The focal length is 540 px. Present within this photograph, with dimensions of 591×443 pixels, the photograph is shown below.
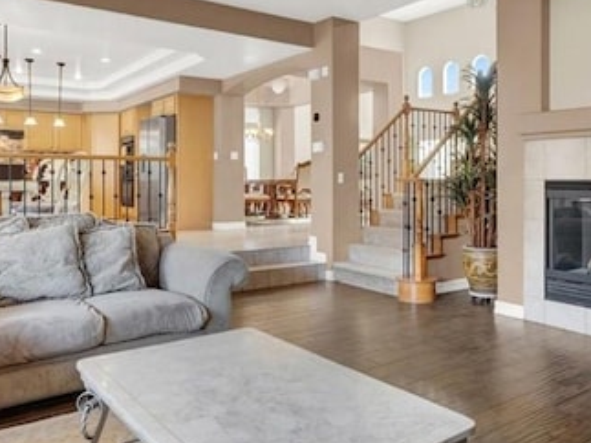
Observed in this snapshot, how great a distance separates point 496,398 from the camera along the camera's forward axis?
3006mm

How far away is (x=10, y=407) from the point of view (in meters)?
2.84

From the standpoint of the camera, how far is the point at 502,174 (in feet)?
15.6

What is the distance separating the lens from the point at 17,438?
2.57m

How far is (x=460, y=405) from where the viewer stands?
2909 mm

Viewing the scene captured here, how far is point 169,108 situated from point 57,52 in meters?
1.87

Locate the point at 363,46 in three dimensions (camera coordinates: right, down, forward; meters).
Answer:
(1.40, -3.62, 10.88)

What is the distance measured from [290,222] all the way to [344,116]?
167 inches

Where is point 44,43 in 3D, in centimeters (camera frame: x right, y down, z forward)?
(-346, -248, 734)

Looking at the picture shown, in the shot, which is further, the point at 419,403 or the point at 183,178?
the point at 183,178

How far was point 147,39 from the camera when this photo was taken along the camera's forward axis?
19.5ft

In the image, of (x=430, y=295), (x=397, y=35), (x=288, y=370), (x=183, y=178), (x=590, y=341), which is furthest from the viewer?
(x=397, y=35)

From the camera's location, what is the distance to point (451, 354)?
3723 millimetres

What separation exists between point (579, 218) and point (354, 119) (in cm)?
291

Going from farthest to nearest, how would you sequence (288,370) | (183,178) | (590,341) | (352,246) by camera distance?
(183,178), (352,246), (590,341), (288,370)

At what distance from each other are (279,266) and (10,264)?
340 centimetres

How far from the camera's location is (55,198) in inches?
263

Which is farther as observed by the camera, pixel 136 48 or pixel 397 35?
pixel 397 35

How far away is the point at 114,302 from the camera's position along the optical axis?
10.3 ft

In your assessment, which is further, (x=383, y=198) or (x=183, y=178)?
(x=183, y=178)

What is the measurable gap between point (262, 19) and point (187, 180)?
147 inches

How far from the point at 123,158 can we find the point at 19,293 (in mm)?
2467

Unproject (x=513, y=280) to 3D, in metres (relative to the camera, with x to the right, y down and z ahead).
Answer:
(1.86, 0.49, 4.69)
